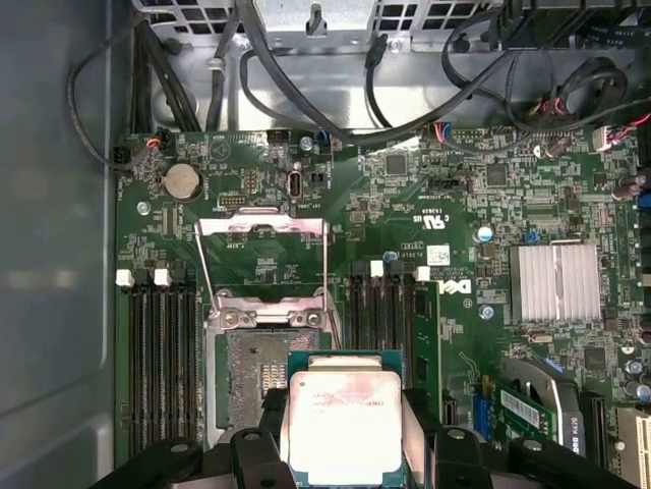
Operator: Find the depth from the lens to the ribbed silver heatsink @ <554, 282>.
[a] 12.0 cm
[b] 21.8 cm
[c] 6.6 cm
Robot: [b]
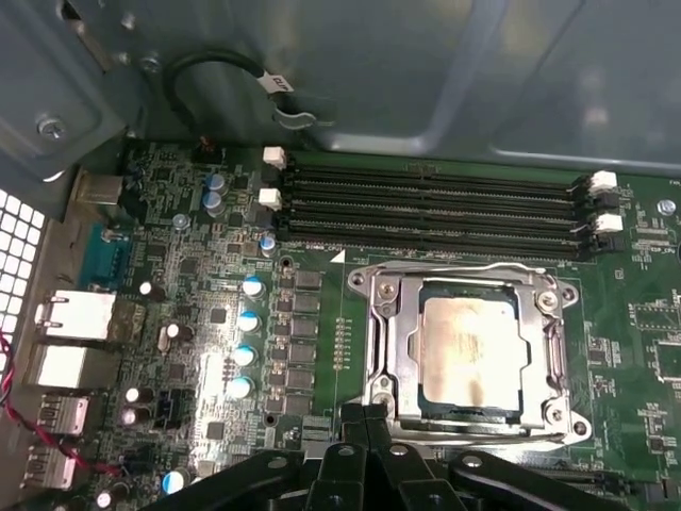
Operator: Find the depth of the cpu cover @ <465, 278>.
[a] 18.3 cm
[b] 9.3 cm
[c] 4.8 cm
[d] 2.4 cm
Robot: [a]
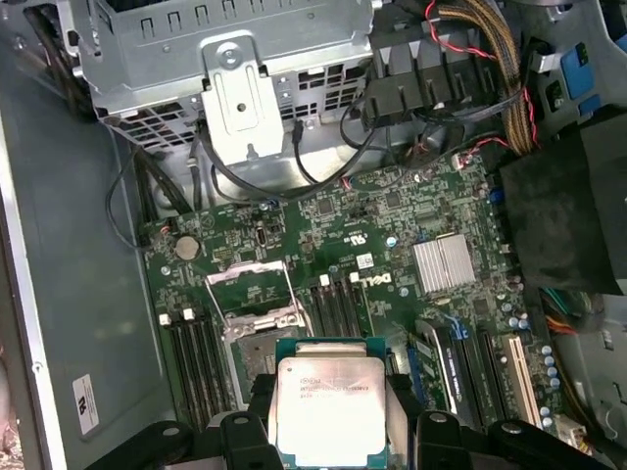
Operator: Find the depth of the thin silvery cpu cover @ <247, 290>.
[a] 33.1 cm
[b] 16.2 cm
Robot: [a]
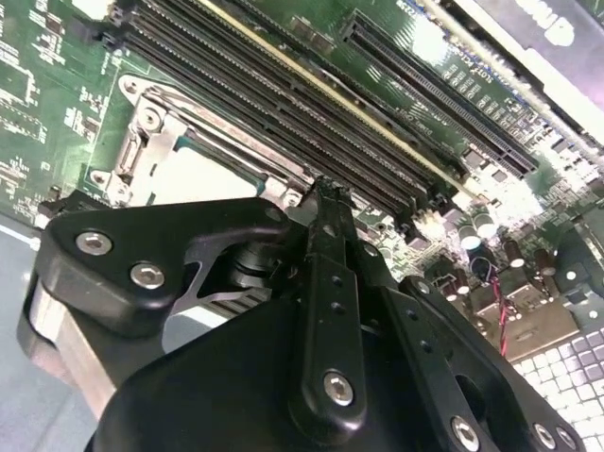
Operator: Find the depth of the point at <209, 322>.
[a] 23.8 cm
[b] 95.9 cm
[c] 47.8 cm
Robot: [a]
